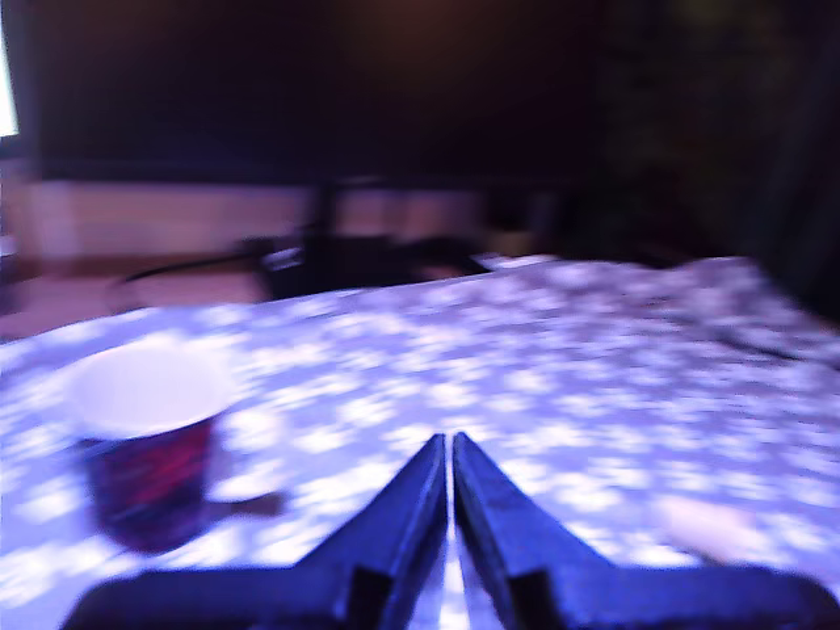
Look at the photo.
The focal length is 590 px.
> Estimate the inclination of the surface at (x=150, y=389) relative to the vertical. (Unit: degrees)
14
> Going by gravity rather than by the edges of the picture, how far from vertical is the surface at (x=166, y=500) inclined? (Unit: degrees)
6
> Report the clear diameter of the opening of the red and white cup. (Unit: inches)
3
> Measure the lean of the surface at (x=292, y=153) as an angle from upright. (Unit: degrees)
0
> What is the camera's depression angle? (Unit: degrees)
26
